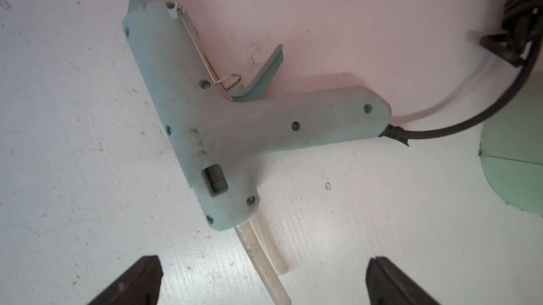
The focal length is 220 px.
The along-axis distance from the fingertips to the glue gun at (x=225, y=124) works out to 7.3 cm.
In the photo, the glue gun at (x=225, y=124) is found to the left of the gripper.
In the camera picture, the jaws need to travel toward the glue gun at (x=225, y=124) by going up.
